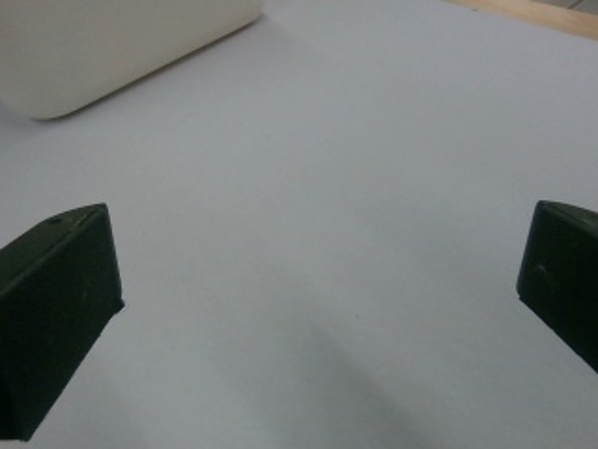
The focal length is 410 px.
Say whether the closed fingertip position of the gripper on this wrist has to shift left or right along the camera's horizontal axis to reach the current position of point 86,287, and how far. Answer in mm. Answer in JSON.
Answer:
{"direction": "left", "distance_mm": 46}

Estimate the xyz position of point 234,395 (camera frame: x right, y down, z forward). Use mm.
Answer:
(-25, 66, 157)

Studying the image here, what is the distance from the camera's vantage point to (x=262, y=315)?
17.9cm

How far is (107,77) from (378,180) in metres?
0.210

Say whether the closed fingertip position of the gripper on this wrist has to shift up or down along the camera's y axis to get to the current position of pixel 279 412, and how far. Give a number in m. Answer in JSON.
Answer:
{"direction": "down", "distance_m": 0.064}

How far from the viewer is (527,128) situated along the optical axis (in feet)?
0.827

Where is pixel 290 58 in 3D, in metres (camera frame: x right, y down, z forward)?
(-0.007, -0.134, 0.329)

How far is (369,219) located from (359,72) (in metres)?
0.150

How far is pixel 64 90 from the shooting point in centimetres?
27.5

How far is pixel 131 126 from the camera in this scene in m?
0.281

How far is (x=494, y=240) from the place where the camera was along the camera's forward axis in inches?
7.78

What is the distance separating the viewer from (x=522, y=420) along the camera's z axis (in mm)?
145

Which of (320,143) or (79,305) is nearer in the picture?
(79,305)

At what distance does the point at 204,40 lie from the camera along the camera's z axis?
0.337 meters

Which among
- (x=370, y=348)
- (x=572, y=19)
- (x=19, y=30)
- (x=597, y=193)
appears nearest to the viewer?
(x=370, y=348)

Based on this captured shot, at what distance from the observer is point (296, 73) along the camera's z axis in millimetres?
313

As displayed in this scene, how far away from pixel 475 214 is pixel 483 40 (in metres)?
0.197

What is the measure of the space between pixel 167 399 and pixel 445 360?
0.110m

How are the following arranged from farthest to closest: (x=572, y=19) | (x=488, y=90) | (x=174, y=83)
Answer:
(x=572, y=19) → (x=174, y=83) → (x=488, y=90)

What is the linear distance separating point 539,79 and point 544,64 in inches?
0.93

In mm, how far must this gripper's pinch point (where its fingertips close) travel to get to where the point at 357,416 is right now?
75

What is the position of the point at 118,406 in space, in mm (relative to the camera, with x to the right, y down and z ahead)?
(-71, 71, 156)

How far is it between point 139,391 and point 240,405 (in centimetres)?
4.2

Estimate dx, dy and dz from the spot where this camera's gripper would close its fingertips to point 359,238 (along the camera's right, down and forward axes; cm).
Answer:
(2.4, 0.1, 9.1)

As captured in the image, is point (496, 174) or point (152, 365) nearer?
point (152, 365)

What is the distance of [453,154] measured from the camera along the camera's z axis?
241 mm

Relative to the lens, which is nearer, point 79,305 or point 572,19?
point 79,305
